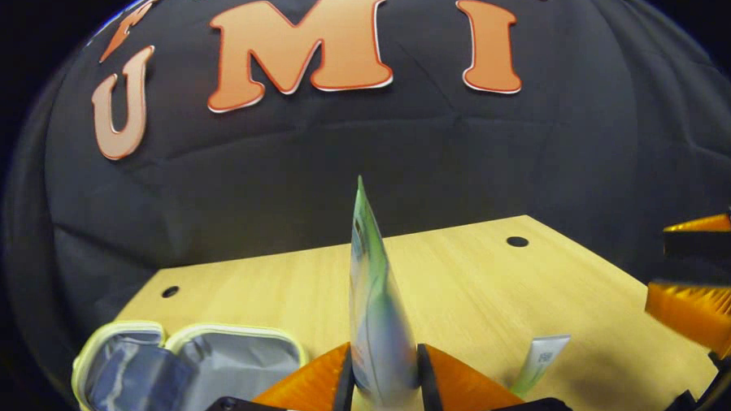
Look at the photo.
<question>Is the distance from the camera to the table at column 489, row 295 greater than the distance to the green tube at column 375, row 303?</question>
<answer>Yes</answer>
